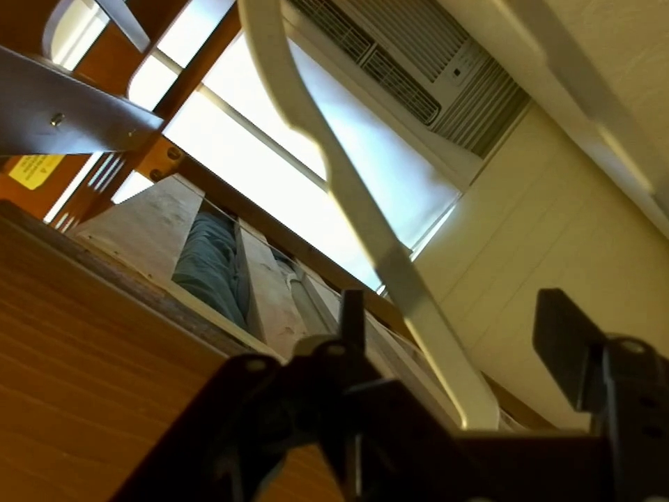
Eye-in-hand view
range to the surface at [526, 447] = 0.09m
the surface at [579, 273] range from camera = 1.38m
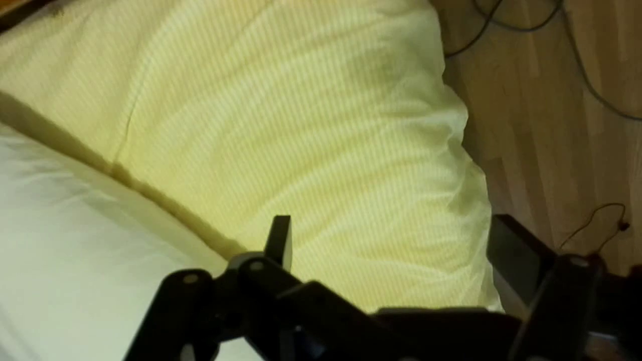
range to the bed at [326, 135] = 0.47m
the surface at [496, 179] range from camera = 1.39m
